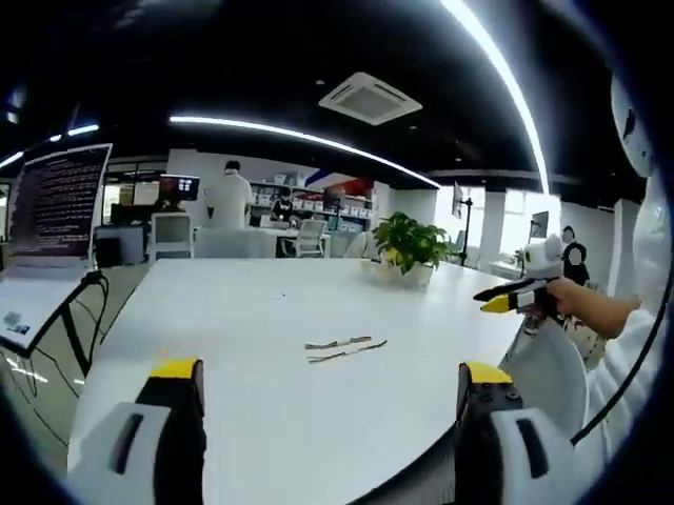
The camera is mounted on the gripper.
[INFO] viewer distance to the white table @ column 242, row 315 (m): 0.518
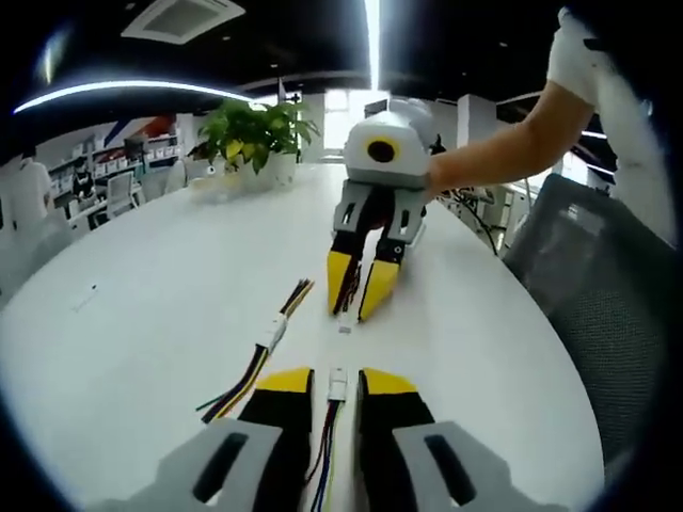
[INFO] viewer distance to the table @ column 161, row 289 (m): 0.199
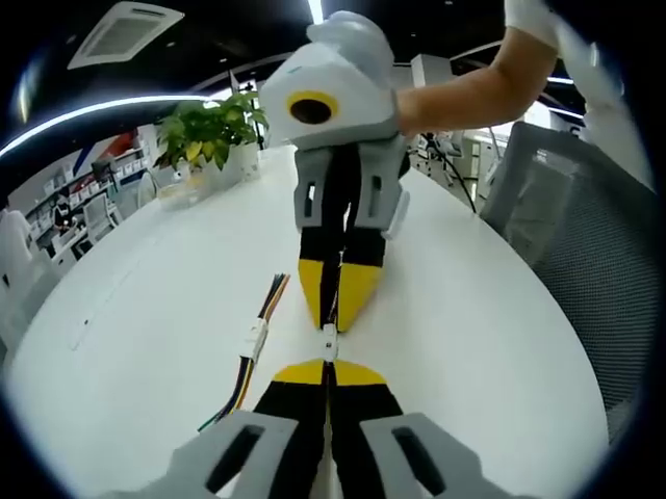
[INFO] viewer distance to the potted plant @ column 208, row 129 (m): 0.460
